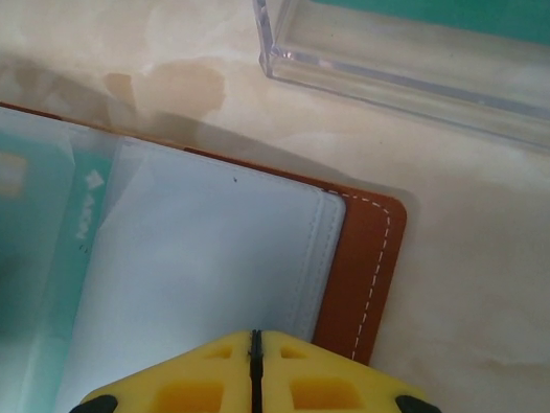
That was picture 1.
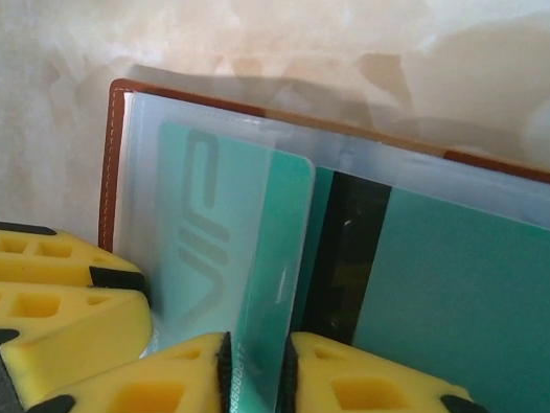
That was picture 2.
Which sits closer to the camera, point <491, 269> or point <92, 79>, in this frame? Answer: Measured from the camera, the closer of point <491, 269> and point <92, 79> is point <491, 269>.
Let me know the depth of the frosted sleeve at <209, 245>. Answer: The depth of the frosted sleeve at <209, 245> is 0.106 meters.
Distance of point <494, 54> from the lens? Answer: The depth at point <494, 54> is 0.079 meters.
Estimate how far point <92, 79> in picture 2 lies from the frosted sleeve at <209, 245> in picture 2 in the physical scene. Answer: The distance of the frosted sleeve at <209, 245> in picture 2 from point <92, 79> in picture 2 is about 0.083 meters.
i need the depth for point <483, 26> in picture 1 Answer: Looking through the camera, point <483, 26> in picture 1 is about 0.093 meters away.
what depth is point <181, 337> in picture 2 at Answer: Looking through the camera, point <181, 337> in picture 2 is about 0.118 meters away.
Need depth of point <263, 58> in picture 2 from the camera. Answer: Point <263, 58> in picture 2 sits 0.106 meters from the camera.
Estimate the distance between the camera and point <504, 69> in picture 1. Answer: The camera sees point <504, 69> in picture 1 at a depth of 0.094 meters.
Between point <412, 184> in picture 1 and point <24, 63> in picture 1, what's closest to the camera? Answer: Of point <412, 184> in picture 1 and point <24, 63> in picture 1, the lower depth value goes to point <412, 184> in picture 1.
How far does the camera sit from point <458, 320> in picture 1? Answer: Looking through the camera, point <458, 320> in picture 1 is about 0.094 meters away.
